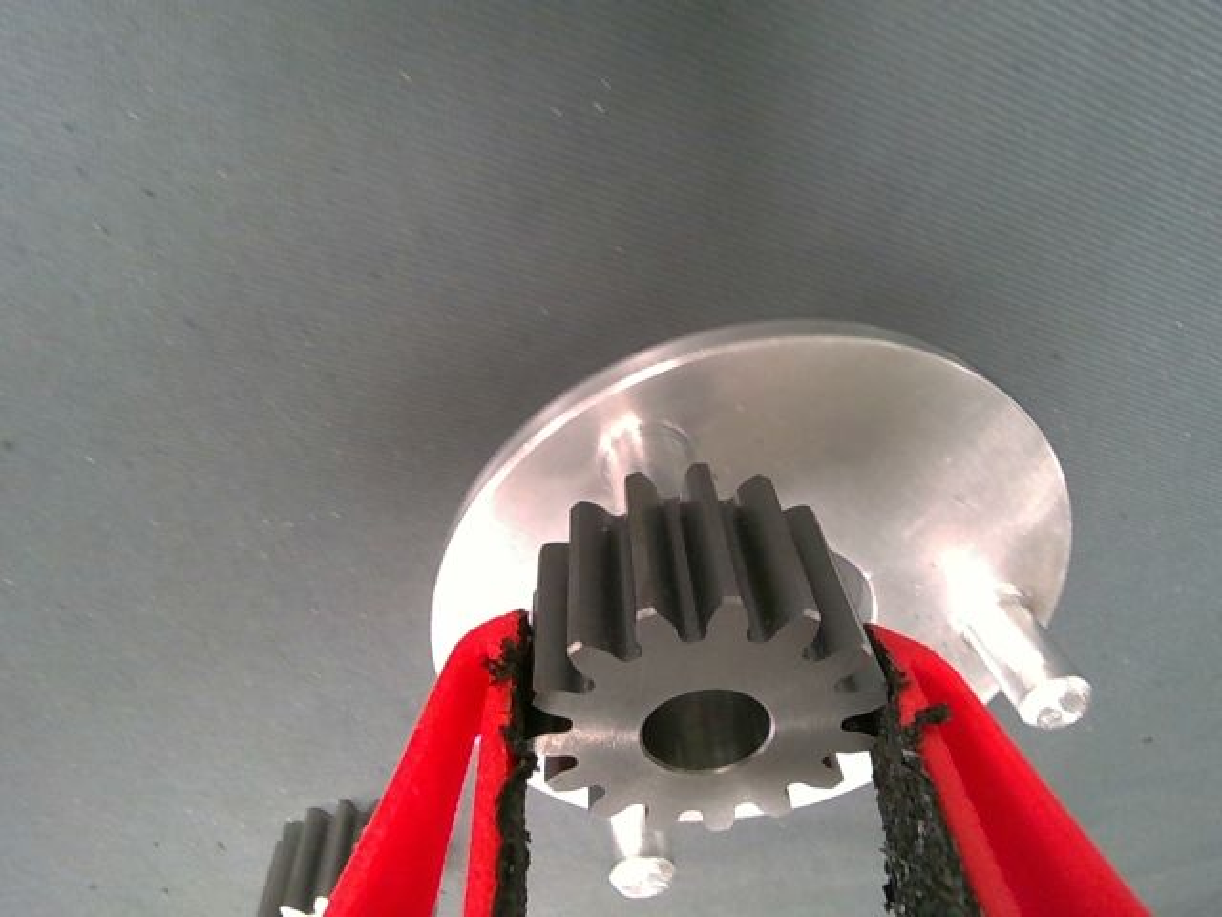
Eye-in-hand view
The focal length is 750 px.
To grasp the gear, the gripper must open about 3.7 cm.
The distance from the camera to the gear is 8.0 cm.
